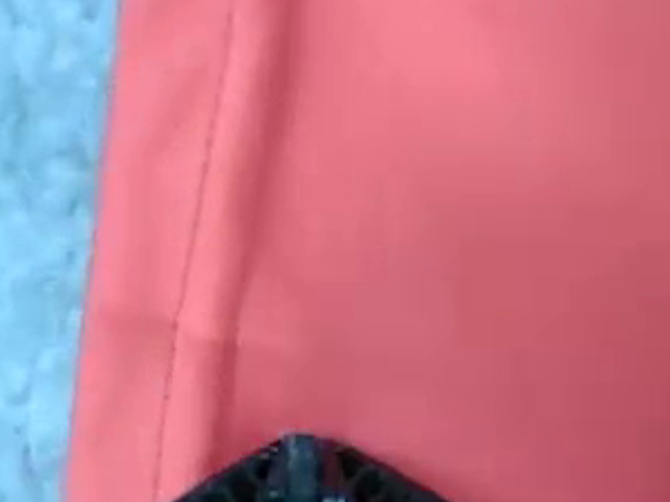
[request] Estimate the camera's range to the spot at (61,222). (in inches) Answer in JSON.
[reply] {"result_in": 4.8}
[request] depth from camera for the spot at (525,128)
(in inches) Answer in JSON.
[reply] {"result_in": 4.8}
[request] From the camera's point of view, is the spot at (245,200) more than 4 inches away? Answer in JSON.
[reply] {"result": true}
